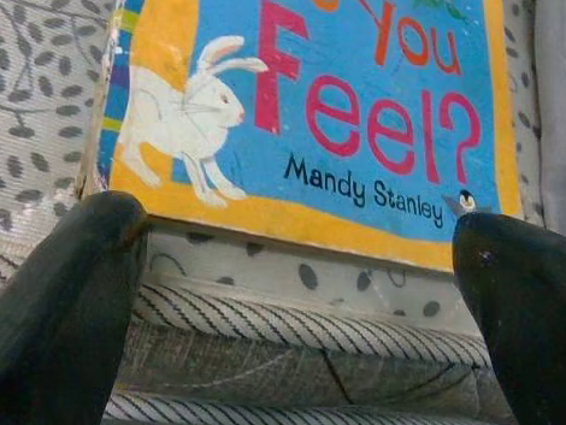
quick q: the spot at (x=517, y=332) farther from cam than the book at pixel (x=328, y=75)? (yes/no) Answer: No.
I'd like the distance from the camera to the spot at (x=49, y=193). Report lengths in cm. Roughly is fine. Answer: 11 cm.
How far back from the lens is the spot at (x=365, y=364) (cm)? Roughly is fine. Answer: 14 cm.
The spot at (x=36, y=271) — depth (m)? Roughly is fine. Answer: 0.07 m.
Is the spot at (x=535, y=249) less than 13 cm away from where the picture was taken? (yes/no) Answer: Yes.
